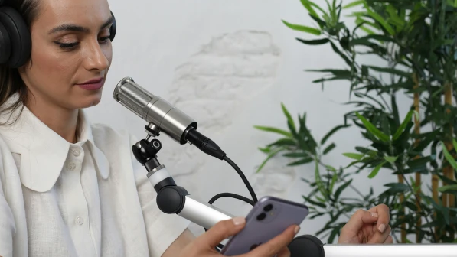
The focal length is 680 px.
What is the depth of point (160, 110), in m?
1.045
